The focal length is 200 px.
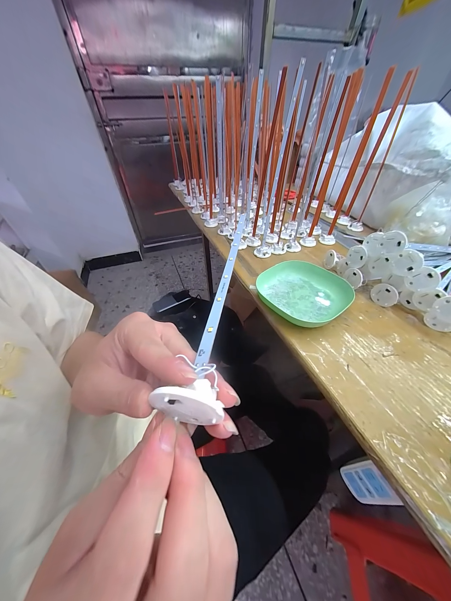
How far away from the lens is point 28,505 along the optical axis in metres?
0.183

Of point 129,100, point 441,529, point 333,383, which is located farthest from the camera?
point 129,100

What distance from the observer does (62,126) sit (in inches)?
42.44

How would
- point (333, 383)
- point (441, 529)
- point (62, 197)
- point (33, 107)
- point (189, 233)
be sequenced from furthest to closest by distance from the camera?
point (189, 233)
point (62, 197)
point (33, 107)
point (333, 383)
point (441, 529)

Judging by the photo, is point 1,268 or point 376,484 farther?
point 376,484

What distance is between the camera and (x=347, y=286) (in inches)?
13.45

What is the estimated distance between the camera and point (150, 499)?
0.075 m

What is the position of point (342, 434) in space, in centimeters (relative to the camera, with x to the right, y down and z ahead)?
(46.2, 53.1, 79.0)

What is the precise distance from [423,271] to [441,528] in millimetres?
282

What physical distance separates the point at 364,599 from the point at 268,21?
171.0 centimetres

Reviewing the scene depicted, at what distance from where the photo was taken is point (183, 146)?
70.6 cm

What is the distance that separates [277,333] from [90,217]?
157.4 centimetres

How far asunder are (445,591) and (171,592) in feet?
2.098

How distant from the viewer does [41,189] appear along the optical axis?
44.17 inches

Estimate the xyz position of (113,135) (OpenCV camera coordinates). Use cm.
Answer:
(-81.6, -120.5, 145.5)

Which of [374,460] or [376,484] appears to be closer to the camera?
[374,460]

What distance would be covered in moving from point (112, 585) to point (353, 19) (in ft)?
5.207

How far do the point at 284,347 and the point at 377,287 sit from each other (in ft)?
2.811

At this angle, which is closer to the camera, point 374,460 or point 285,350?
point 374,460

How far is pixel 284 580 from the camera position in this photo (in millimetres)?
600

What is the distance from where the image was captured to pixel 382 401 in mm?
230

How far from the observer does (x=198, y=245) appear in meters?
2.105

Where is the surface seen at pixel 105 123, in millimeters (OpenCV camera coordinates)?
(-826, -1226, 1377)
